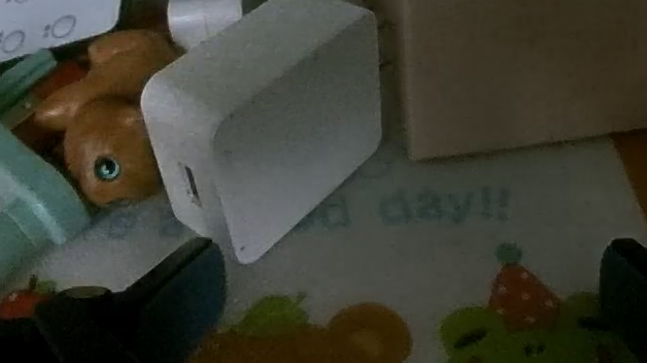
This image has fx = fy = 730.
- Suppose you tipped the photo onto its side so its top edge faced right. Which of the white remote or the white charger block located at <270, 129> would sit nearer the left edge?
- the white charger block
- If a sideways scanning beam hits the orange toy after the white charger block located at <270, 129>, is it travelling toward the right or left?
- left
- If the white charger block located at <270, 129> were nudged slightly to the left from the camera's view, would the white charger block located at <270, 129> and the white remote end up closer together or further apart?
- closer together
- Swinging the camera right or left: which one points it more at the orange toy?
- left
